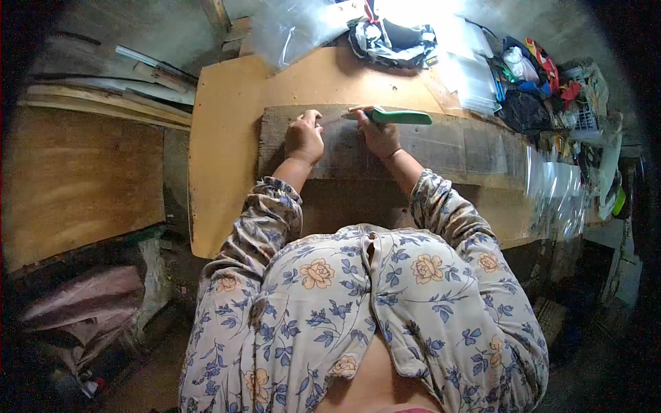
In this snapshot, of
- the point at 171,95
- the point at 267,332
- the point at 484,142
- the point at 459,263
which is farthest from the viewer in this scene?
the point at 171,95

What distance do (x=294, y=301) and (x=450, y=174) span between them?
405mm

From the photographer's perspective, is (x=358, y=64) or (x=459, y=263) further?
(x=358, y=64)

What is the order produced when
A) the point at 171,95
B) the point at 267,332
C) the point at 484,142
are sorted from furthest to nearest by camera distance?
the point at 171,95
the point at 484,142
the point at 267,332

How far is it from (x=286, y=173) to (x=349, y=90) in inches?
10.08

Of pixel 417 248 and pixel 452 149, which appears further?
pixel 452 149

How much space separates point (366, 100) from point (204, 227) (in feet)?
1.60

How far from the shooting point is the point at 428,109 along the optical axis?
0.42m

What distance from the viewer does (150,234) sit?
1.38 m

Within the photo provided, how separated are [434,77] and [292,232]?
1.661 ft

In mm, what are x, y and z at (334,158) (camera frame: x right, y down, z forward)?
(20, -93, 411)

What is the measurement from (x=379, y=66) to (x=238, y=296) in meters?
0.54

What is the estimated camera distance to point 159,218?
1403 mm

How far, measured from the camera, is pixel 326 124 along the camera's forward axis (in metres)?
0.41

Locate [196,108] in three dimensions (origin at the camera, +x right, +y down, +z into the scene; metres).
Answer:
(-0.337, -0.256, 0.441)

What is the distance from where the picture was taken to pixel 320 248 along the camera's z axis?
25.0 cm

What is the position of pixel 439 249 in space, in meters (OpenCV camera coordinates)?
(0.130, 0.049, 0.211)

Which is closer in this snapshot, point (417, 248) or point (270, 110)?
point (417, 248)

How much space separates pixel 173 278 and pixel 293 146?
167.2 cm

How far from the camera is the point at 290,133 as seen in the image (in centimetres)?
34.7

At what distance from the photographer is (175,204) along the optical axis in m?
1.40

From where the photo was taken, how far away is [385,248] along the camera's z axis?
22.9 centimetres

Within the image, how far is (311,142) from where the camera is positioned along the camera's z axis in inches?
13.92
